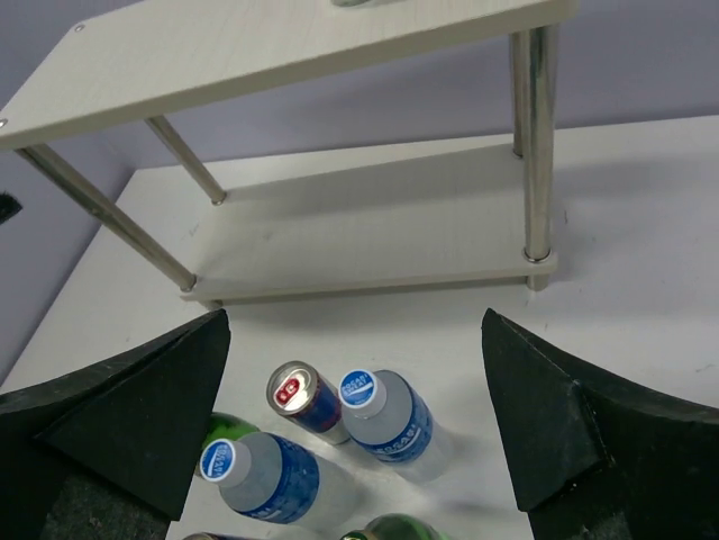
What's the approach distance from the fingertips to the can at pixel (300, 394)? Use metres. Close to 0.086 metres.
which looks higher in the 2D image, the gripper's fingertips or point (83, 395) In the 2D image, the gripper's fingertips appear higher than point (83, 395).
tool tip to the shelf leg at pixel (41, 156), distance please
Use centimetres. About 42.8 centimetres straight-line.
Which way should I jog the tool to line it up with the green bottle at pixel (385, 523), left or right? Easy: right.
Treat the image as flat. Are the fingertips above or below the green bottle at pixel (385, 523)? The fingertips appear above the green bottle at pixel (385, 523) in the image.
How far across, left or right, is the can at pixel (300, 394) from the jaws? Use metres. 0.058 metres left, more or less.
